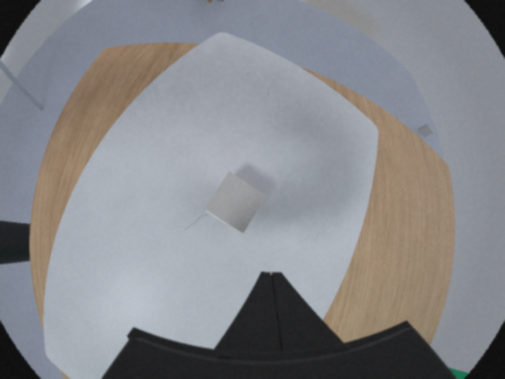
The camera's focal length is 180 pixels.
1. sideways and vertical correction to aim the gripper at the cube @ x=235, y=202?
Adjust 2.4 cm left and 3.8 cm up.
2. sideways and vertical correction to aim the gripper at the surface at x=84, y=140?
Adjust 20.0 cm left and 10.1 cm up.
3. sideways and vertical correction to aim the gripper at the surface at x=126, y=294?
Adjust 12.7 cm left and 4.8 cm down.
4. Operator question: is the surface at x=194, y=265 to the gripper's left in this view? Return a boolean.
true
